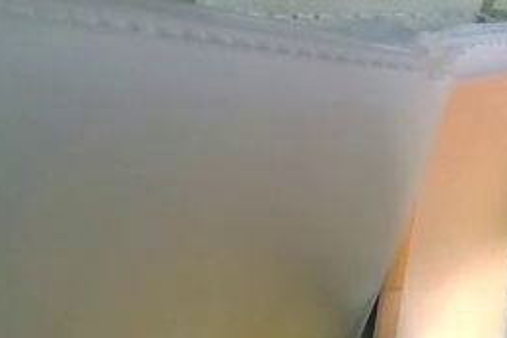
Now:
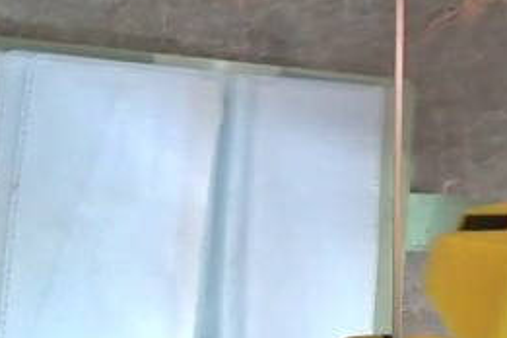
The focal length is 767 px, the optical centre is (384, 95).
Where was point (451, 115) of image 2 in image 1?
out of view
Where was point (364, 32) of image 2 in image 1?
out of view
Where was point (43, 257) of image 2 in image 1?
out of view
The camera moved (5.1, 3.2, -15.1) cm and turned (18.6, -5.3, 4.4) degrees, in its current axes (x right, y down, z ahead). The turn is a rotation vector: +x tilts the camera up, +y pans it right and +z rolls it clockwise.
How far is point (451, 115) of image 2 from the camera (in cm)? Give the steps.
In image 1: out of view, so can't triangulate
Estimated depth ≈ 30.1 cm
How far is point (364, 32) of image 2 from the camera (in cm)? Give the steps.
In image 1: out of view, so can't triangulate
Estimated depth ≈ 27.0 cm
